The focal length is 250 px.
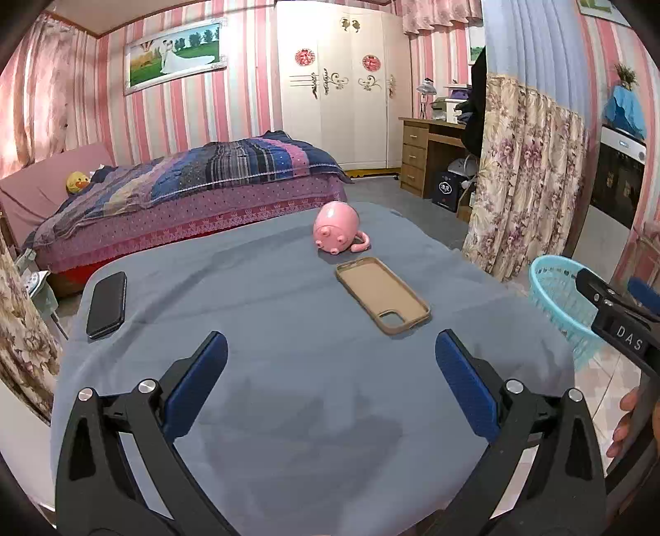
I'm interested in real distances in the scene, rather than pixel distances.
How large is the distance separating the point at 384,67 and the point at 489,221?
8.020 feet

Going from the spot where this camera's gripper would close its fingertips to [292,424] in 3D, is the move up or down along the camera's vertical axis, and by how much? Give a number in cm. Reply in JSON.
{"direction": "down", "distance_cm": 11.3}

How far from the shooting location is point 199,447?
6.54 inches

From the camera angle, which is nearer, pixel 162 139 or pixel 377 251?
pixel 377 251

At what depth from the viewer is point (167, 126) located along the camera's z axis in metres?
2.256

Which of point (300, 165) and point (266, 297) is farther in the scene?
point (300, 165)

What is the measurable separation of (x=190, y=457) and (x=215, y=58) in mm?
3371

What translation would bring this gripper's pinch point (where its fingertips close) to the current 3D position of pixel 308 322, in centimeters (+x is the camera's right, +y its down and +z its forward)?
(-2.6, 3.9, 17.8)

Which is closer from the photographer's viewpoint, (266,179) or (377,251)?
(377,251)

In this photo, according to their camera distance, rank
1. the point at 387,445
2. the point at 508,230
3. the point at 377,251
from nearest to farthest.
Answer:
1. the point at 387,445
2. the point at 377,251
3. the point at 508,230

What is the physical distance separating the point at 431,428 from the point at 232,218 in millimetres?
1239

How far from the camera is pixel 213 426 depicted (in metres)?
0.187

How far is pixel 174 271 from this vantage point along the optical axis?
0.396 m

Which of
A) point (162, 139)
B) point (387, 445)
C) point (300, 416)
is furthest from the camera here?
point (162, 139)

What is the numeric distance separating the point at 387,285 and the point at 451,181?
1913 mm

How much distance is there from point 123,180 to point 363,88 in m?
2.497

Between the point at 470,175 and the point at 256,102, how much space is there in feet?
8.098

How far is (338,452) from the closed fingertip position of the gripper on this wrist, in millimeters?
135

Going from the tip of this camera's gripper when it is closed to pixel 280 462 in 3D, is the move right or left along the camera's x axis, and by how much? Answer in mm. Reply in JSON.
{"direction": "left", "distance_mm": 42}

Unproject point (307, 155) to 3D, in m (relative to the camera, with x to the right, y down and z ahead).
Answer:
(-0.117, -0.554, 1.242)

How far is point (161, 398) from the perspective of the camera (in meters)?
0.059

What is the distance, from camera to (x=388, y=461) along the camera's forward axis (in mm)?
162

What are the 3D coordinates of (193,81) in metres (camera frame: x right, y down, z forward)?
(-1.587, -2.105, 2.097)

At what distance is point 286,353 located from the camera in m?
0.268

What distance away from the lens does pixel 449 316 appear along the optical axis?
30.3 cm

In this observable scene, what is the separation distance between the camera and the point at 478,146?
1.297m

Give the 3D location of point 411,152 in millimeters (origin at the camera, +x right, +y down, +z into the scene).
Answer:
(762, -1026, 2152)
